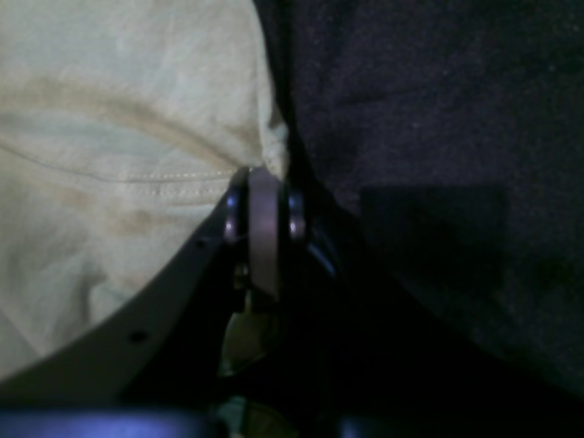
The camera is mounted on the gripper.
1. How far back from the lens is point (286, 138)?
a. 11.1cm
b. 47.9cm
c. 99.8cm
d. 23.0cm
a.
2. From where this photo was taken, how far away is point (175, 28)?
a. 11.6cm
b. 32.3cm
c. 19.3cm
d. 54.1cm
a.
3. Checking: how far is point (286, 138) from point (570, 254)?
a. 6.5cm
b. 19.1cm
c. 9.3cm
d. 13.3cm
c.
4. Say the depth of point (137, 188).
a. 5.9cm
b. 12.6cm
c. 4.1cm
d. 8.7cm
b.
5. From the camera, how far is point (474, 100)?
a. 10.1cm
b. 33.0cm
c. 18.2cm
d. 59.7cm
a.
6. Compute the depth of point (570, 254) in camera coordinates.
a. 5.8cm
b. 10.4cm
b.
